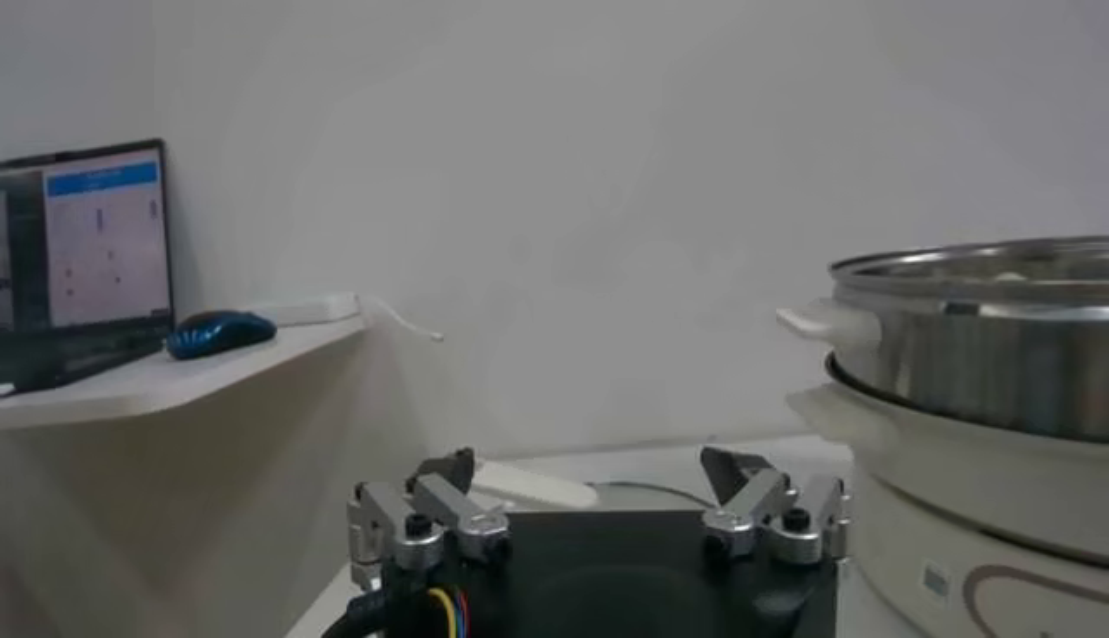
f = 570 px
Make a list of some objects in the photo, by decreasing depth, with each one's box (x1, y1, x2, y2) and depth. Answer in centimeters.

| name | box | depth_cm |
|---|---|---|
| black laptop | [0, 140, 175, 392] | 69.0 |
| white power strip | [244, 293, 360, 328] | 63.8 |
| blue computer mouse | [165, 310, 276, 359] | 50.0 |
| white power strip | [471, 459, 600, 510] | 47.0 |
| white plastic handle | [785, 383, 899, 454] | 35.4 |
| white plastic handle | [776, 298, 882, 348] | 35.0 |
| white electric steamer pot | [778, 238, 1109, 638] | 29.0 |

